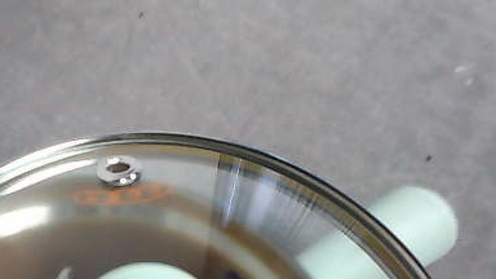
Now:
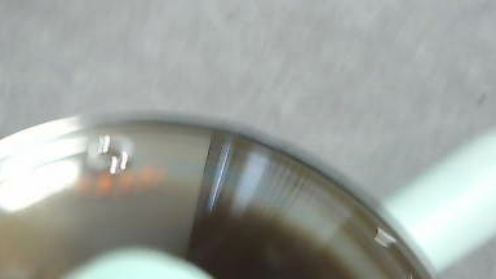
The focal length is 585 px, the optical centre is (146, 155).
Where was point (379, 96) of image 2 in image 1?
[336, 150]
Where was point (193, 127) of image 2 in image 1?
moved
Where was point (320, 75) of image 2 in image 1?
[284, 128]
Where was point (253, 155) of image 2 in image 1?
moved
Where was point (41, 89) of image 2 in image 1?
[25, 128]
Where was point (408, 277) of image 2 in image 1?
moved
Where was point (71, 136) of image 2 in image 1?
moved
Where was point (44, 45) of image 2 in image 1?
[29, 87]
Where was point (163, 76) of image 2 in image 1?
[139, 122]
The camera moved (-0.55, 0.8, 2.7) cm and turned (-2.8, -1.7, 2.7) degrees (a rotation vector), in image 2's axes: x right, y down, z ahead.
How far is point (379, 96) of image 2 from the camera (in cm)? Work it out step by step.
Same point in image 1: (336, 150)
Lens distortion: small
With the camera's turn undone = (336, 150) rotated by (2.8, 1.7, -2.7) degrees = (355, 112)
Parallax in x = 355 - 379 = -24 px
Pixels from centre = 355 - 146 = 209 px
Depth = (focal length · move right - pixels from centre · move ahead) / parallax = (585 · (-0.55) - 209 · 2.7) / (-24) = (-321.75 - 564.3) / (-24) = -886.05 / (-24) = 36.9 cm
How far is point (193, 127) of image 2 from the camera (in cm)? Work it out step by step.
Same point in image 1: it moved, so can't triangulate
Estimated depth ≈ 17.4 cm
